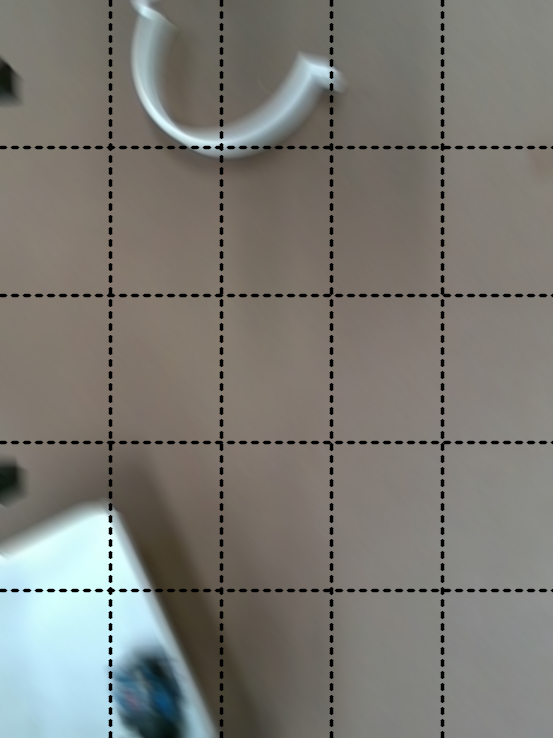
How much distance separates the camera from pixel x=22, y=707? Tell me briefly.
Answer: Looking through the camera, pixel x=22, y=707 is about 532mm away.
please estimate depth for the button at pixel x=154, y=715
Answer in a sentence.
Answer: Along the camera's viewing axis, the button at pixel x=154, y=715 is 436mm out.
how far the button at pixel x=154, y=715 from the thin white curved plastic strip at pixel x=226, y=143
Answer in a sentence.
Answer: Measured in 3D, the distance from the button at pixel x=154, y=715 to the thin white curved plastic strip at pixel x=226, y=143 is 424mm.
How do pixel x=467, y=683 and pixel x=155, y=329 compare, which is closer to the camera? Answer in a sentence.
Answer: When pixel x=467, y=683 and pixel x=155, y=329 are compared by distance to the camera, the closer is pixel x=467, y=683.
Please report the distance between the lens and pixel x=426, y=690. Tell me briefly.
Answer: The camera is separated from pixel x=426, y=690 by 448mm.
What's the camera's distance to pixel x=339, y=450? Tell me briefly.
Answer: From the viewpoint of this photo, pixel x=339, y=450 is 463mm away.
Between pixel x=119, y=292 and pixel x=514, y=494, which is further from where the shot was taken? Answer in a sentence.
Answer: Between pixel x=514, y=494 and pixel x=119, y=292, the greater distance from the camera belongs to pixel x=119, y=292.
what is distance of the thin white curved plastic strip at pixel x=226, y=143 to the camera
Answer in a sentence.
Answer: The distance from the camera to the thin white curved plastic strip at pixel x=226, y=143 comes out to 466mm.
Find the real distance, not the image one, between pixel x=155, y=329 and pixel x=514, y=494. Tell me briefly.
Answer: As the crow flies, pixel x=155, y=329 to pixel x=514, y=494 is 300mm.
